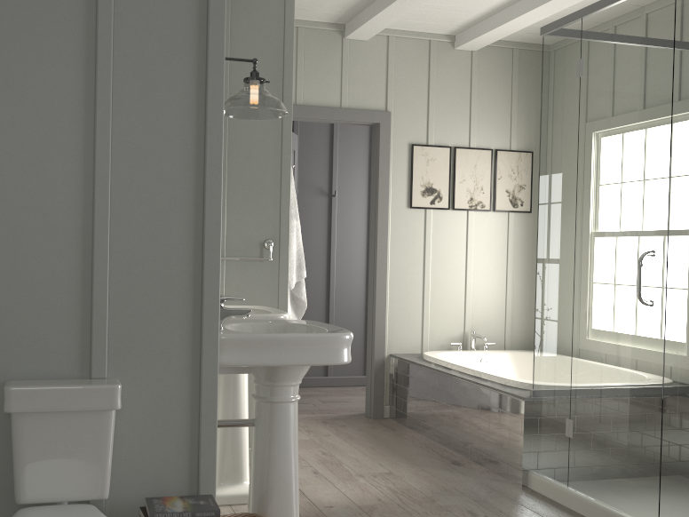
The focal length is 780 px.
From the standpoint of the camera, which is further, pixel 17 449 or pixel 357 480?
pixel 357 480

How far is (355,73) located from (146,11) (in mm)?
3341

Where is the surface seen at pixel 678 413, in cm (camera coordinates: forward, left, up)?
(324, -131, -61)

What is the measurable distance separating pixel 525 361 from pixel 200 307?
3.83 metres

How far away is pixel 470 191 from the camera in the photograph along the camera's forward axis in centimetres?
589

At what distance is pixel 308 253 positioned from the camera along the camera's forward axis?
6856 mm

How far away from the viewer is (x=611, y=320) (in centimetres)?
362

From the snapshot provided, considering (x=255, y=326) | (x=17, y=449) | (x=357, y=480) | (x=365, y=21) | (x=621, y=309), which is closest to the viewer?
(x=17, y=449)

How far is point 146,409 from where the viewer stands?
237 cm

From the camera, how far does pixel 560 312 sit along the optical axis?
395 centimetres

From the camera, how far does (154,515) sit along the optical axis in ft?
7.24

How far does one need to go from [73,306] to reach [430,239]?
12.4 ft

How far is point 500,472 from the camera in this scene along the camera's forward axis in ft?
14.2

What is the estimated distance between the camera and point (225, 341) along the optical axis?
2618 millimetres

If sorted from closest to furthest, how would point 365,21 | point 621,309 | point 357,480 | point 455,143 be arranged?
point 621,309 < point 357,480 < point 365,21 < point 455,143

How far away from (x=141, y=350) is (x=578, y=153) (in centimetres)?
241

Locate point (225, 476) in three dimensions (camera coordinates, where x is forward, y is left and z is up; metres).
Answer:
(3.63, 0.56, -1.02)

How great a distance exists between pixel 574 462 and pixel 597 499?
0.71 feet

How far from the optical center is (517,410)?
13.7ft

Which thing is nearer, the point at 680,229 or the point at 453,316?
the point at 680,229

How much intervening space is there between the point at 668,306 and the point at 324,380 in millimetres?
3976

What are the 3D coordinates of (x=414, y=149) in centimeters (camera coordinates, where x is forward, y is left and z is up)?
(573, -50, 78)

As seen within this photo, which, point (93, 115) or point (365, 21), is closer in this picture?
point (93, 115)
